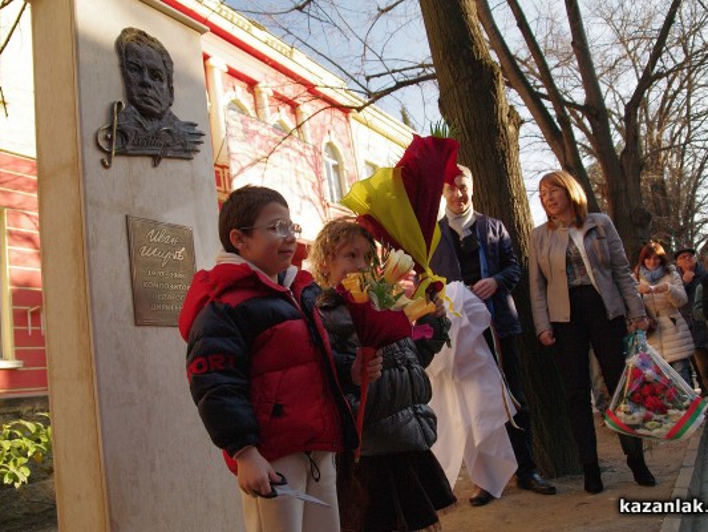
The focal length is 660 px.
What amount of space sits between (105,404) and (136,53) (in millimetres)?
1979

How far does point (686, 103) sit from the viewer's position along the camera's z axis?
1681 centimetres

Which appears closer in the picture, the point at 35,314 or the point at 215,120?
the point at 35,314

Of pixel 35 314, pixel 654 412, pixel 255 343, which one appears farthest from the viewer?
pixel 35 314

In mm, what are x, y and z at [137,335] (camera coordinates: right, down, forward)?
(-1095, 353, 3376)

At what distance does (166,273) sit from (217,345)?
1.75 m

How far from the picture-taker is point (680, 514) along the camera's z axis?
3.17 m

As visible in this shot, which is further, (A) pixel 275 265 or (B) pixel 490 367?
(B) pixel 490 367

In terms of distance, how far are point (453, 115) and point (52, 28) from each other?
9.15 ft

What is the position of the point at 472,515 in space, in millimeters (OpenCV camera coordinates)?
(669, 1408, 3728)

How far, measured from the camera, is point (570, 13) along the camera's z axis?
29.7 ft

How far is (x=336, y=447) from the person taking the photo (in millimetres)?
2189

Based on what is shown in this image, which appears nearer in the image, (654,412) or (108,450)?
(108,450)

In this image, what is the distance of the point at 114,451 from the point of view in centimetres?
309

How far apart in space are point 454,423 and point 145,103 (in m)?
2.58

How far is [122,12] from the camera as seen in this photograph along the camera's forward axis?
151 inches

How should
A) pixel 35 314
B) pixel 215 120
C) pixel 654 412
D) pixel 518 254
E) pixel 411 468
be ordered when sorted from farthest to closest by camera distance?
pixel 215 120
pixel 35 314
pixel 518 254
pixel 654 412
pixel 411 468

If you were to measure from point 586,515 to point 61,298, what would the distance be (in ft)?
9.54

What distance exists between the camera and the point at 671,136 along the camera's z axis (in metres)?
18.5

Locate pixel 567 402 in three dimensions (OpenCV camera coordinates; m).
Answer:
(1.40, 0.89, 4.30)

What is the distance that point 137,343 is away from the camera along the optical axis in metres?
3.37

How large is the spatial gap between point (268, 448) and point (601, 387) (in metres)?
6.04

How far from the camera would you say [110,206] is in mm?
3444
